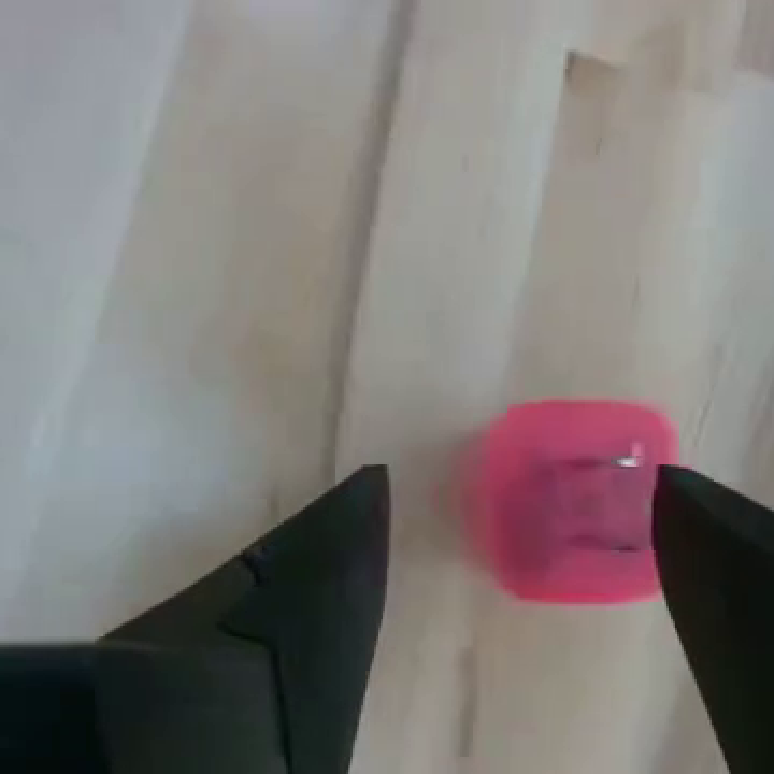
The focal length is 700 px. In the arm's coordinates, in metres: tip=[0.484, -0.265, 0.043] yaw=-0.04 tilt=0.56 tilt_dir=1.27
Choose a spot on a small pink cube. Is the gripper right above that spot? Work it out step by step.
Small pink cube: pixel (570, 454)
Where the gripper would land: (498, 502)
Offset right in the image ≈ 0.015 m
Offset up in the image ≈ 0.010 m
Image right, in the arm's axes = (cos(yaw), sin(yaw)) = (cos(-0.04), sin(-0.04)) = (0.999, -0.040)
Image up, in the arm's axes = (-sin(yaw), cos(yaw)) = (0.040, 0.999)
Move = offset right × image right + offset up × image up = 0.015 × (0.999, -0.040) + 0.010 × (0.040, 0.999) = (0.015, 0.009) m
Target = tip + move = (0.484, -0.265) + (0.015, 0.009) = (0.499, -0.256) m
Distance to move = √(0.015² + 0.009²) = 0.017 m
Lined up (within 0.02 m)? 0.017 < 0.02, so yes
